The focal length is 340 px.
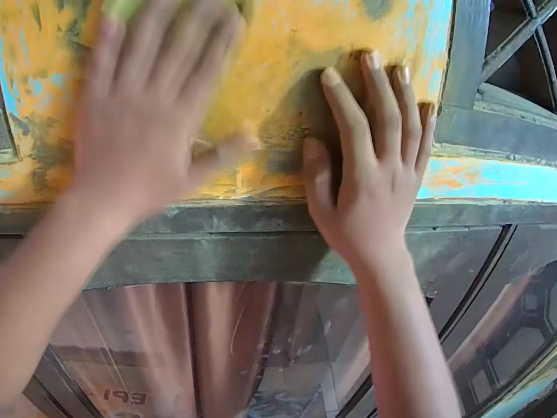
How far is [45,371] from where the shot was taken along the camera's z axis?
44.1 centimetres

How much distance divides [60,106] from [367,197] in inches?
9.48

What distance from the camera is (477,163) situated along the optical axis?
0.311 m

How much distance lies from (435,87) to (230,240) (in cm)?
23.7

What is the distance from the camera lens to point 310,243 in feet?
1.131

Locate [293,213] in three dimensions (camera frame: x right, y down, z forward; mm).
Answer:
(14, 4, 310)

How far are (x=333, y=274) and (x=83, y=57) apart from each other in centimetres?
32.6

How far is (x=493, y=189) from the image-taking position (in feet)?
1.093

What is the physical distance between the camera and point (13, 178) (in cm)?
23.4

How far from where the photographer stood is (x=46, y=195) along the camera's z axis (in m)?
0.249

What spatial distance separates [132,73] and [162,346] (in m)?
0.713

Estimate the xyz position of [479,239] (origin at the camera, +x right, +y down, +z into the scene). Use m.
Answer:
(0.271, 0.036, 0.397)

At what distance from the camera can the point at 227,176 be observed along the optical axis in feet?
0.901

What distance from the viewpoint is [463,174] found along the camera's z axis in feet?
1.031

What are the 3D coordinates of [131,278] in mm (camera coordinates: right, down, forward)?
(-156, 76, 340)

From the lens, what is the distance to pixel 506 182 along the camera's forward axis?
33.0 centimetres
